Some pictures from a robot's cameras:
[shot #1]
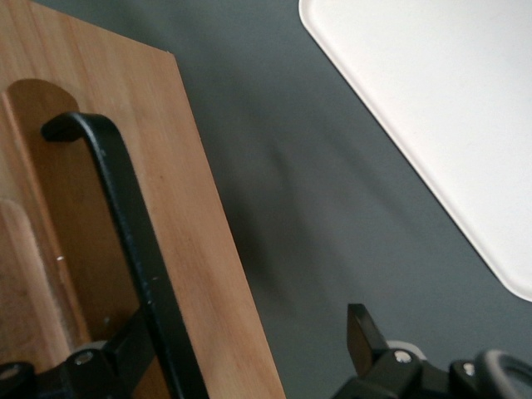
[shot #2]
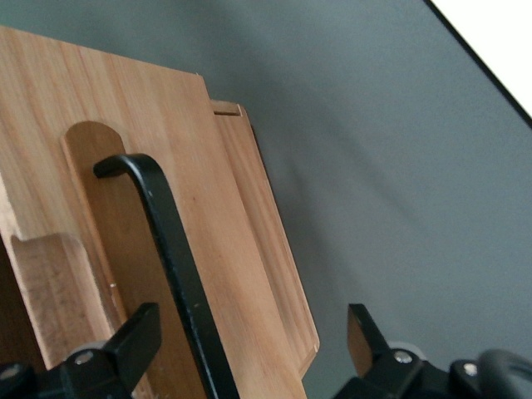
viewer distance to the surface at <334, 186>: 38 cm
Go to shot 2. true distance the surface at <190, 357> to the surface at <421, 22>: 35 cm
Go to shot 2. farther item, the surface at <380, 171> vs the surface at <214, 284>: The surface at <380, 171>
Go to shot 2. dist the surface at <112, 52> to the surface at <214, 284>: 47 cm
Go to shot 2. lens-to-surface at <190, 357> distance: 16 cm
